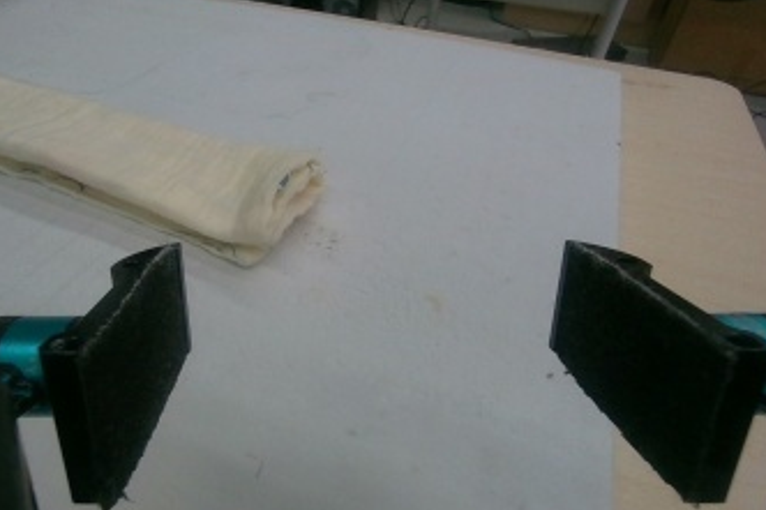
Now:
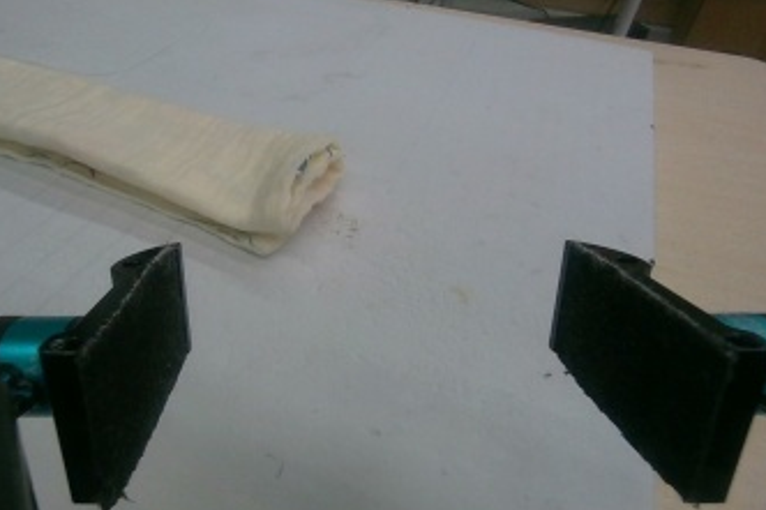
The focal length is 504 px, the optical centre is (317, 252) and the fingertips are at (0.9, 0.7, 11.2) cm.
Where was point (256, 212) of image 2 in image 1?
[239, 224]
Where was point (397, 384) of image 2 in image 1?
[373, 387]
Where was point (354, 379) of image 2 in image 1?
[331, 383]
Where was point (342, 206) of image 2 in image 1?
[322, 219]
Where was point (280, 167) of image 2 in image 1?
[263, 181]
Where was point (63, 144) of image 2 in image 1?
[53, 159]
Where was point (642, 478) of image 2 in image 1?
[601, 477]
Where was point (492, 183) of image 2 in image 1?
[466, 197]
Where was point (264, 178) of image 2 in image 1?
[247, 192]
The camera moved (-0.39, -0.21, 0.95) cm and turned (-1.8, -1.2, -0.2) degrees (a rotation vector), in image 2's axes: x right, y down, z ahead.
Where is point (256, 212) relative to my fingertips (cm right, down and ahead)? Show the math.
In image 1: (239, 224)
Lens distortion: small
Corrected for the turn = (239, 224) rotated by (1.8, 1.2, 0.2) degrees = (250, 208)
Shift in x = 250 - 256 = -6 px, too small to triangulate
Depth: about 21.6 cm
Right of the camera = (x - centre x) * depth / focal length = (256 - 317) * 21.6 / 504 = -2.6 cm
Down from the camera = (y - centre y) * depth / focal length = (212 - 252) * 21.6 / 504 = -1.7 cm
From the fingertips = (right, down, depth) - fingertips = (-2.6, -1.7, 21.6) - (0.9, 0.7, 11.2) = (-3.5, -2.4, 10.4) cm
Between the fingers? no
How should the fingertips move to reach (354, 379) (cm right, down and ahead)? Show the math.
In image 1: (331, 383)
Lens distortion: small
Corrected for the turn = (331, 383) rotated by (1.8, 1.2, 0.2) degrees = (341, 366)
Shift in x = 341 - 354 = -13 px
Pixels from centre = 341 - 317 = 24 px
Depth = (focal length * move right - pixels from centre * move ahead) / shift = (504 * (-0.39) - 24 * 0.95) / (-13) = (-196.56 - 22.8) / (-13) = -219.36 / (-13) = 16.9 cm
Right of the camera = (x - centre x) * depth / focal length = (354 - 317) * 16.9 / 504 = 1.2 cm
Down from the camera = (y - centre y) * depth / focal length = (379 - 252) * 16.9 / 504 = 4.3 cm
From the fingertips = (right, down, depth) - fingertips = (1.2, 4.3, 16.9) - (0.9, 0.7, 11.2) = (0.3, 3.6, 5.7) cm
Between the fingers? no
